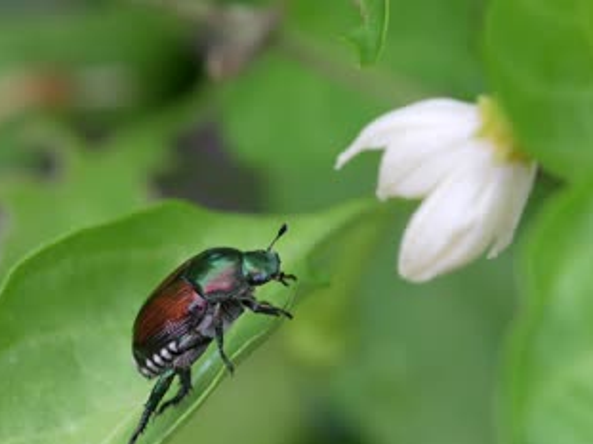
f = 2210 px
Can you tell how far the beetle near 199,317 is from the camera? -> Around 15.0 centimetres
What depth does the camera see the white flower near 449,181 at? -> Around 14.0 centimetres
